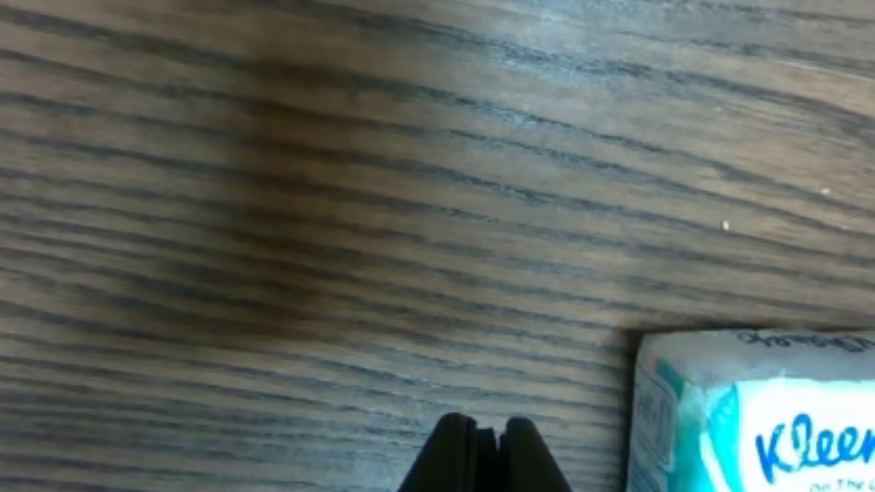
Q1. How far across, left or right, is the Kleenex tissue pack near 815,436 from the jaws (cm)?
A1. 4.9 cm right

